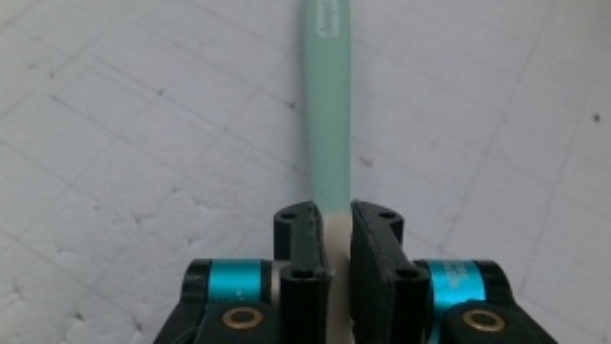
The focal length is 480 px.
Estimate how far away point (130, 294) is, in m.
0.12
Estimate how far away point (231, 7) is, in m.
0.17
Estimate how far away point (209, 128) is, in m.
0.14
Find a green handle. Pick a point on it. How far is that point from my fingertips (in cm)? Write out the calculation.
Where the fingertips would meet: at (327, 252), depth ~ 11.4 cm
Green handle: at (327, 27), depth ~ 15.4 cm
Ahead = object depth - fingertip depth = 15.4 - 11.4 = 4.0 cm
Right of the fingertips ~ 0.3 cm
Down from the fingertips ~ -7.0 cm
Straight-line distance = sqrt(ahead**2 + right**2 + down**2) = sqrt(4.0**2 + 0.3**2 + (-7.0)**2) = 8.1 cm
